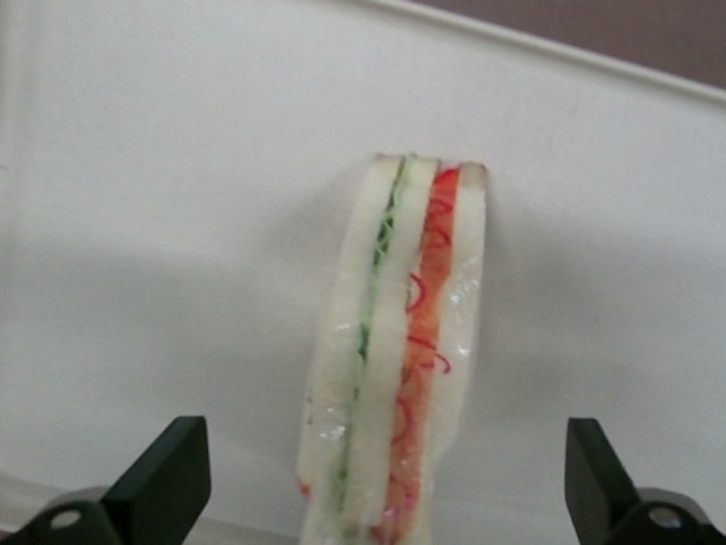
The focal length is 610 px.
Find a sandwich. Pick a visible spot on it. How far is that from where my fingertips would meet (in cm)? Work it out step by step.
Where the fingertips would meet: at (392, 426), depth ≈ 16.3 cm
Sandwich: at (395, 348), depth ≈ 20.0 cm
Forward = object depth - fingertip depth = 20.0 - 16.3 = 3.7 cm
Right of the fingertips ≈ -0.2 cm
Down from the fingertips ≈ -1.4 cm
Total distance = √(forward² + right² + down²) = √(3.7² + (-0.2)² + (-1.4)²) = 4.0 cm
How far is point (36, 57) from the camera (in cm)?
23.9
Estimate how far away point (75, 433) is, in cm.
27.4
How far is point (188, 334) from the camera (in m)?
0.265
